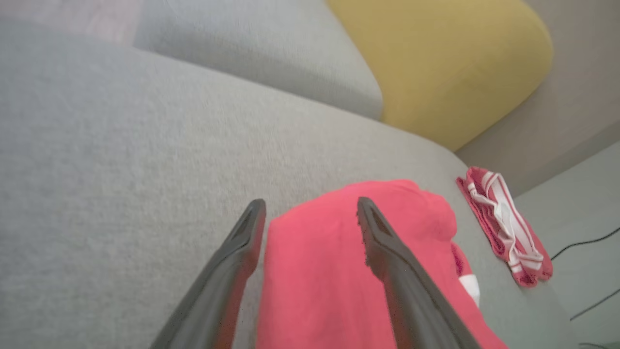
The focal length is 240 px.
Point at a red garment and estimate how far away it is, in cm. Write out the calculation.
Pixel: (517, 247)
Edges: (470, 168), (537, 281)
Size in pixels = √((537 - 470)² + (281 - 168)²) = 131 px
True size ≈ 19.2 cm
Distance from the camera = focal length × true size / size in pixels = 240 × 19.2 / 131 = 35.2 cm
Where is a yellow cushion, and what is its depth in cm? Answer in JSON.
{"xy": [457, 54], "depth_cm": 55.0}
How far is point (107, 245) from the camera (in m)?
0.115
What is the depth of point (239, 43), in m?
0.414
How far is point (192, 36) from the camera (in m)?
0.378
